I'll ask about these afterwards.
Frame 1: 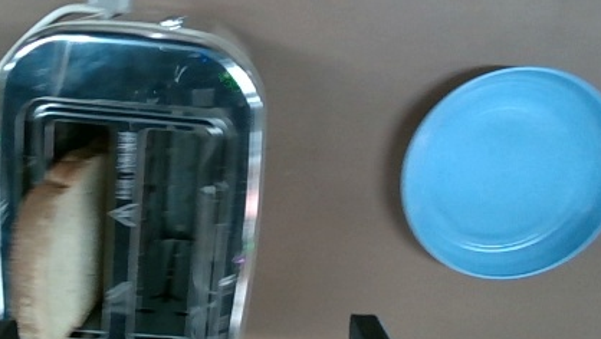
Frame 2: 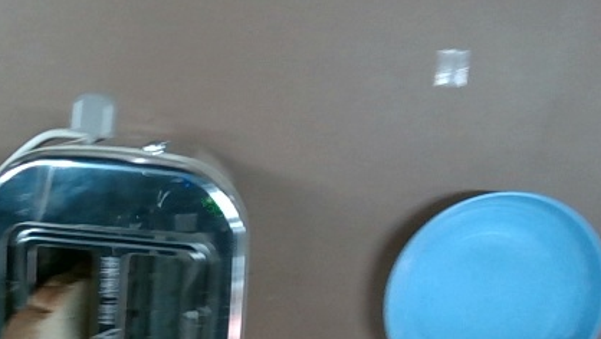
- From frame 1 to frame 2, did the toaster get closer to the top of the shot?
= no
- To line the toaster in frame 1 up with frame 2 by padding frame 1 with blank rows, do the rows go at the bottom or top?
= top
